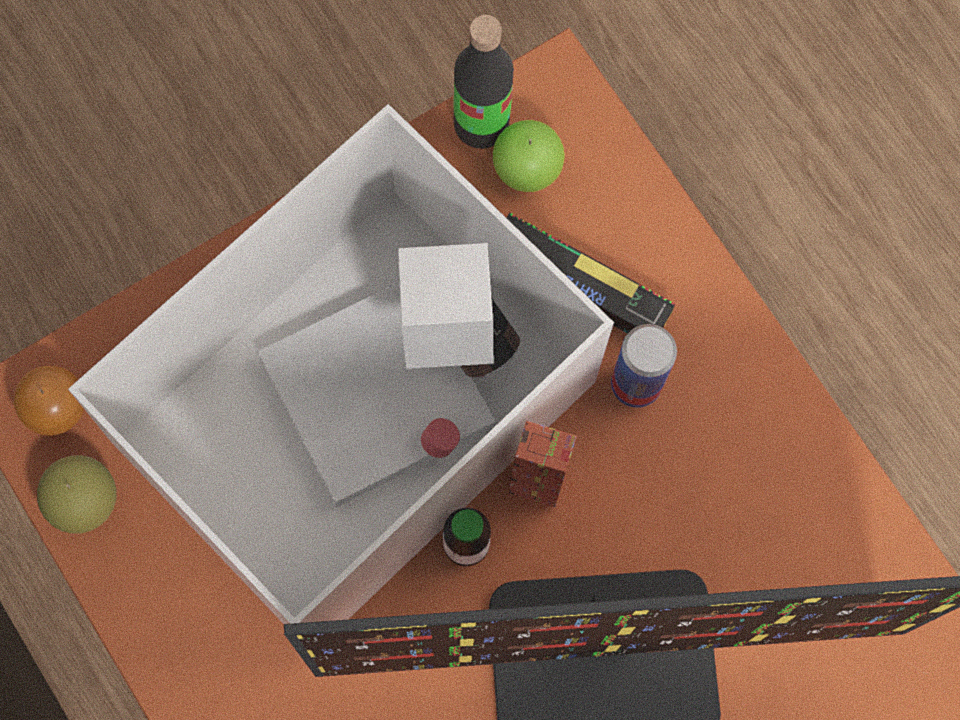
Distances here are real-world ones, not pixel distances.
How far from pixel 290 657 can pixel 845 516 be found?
0.578m

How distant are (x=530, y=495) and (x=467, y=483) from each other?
0.371 ft

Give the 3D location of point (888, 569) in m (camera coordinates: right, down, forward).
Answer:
(0.412, 0.212, 1.860)

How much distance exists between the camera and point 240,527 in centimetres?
185.7

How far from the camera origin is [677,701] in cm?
181.2

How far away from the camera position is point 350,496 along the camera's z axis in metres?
1.847

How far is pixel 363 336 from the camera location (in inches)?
74.15

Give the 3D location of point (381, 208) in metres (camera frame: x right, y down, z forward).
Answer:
(-0.104, -0.160, 1.948)

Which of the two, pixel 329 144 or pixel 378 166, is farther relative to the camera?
pixel 329 144

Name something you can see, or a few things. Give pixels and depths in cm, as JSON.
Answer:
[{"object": "cylinder", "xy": [440, 437], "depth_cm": 182.9}]

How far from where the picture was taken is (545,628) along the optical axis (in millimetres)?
1484

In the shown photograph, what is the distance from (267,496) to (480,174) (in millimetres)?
411

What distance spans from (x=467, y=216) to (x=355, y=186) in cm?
12.4

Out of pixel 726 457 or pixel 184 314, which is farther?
pixel 726 457

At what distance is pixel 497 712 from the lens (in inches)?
71.17

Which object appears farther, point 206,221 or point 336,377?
point 206,221

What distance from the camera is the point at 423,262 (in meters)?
1.698

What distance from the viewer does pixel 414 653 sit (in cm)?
159.3
